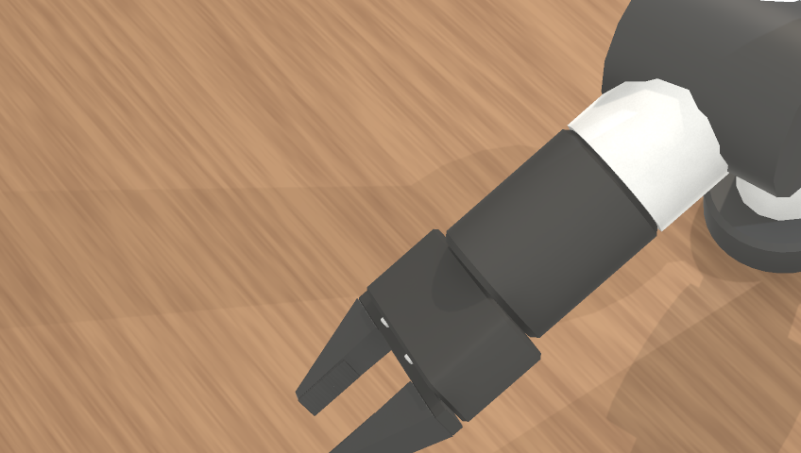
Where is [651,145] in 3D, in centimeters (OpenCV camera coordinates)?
(10.4, -3.4, 73.3)

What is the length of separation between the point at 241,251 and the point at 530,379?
0.758 ft

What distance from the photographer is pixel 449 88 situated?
1286 mm

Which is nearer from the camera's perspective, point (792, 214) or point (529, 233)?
point (529, 233)

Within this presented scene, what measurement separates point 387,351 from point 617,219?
0.418 ft

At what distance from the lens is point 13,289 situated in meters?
1.250

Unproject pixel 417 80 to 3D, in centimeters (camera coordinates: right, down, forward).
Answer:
(1.2, -10.7, 129.4)

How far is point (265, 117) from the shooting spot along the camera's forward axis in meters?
1.298

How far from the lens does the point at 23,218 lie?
4.207 feet

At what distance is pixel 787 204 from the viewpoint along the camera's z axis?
112.9 centimetres

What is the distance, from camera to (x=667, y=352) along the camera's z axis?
1146 mm

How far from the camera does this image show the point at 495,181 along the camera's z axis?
4.058ft

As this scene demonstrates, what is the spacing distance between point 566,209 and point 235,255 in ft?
1.760

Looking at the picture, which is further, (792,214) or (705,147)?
(792,214)

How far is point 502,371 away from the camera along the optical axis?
0.731 m

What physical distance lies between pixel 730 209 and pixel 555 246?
1.468 feet

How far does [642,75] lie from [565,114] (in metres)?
0.516

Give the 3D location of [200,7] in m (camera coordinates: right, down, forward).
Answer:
(-0.155, -0.170, 1.364)

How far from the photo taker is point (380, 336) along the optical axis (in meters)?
0.789

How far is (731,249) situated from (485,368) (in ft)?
1.559
